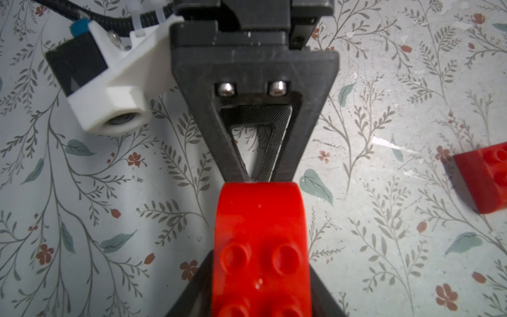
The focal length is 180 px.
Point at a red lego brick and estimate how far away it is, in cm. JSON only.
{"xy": [261, 266], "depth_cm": 6.1}
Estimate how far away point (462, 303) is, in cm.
13.4
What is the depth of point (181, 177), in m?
0.17
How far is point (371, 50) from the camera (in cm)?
17.9
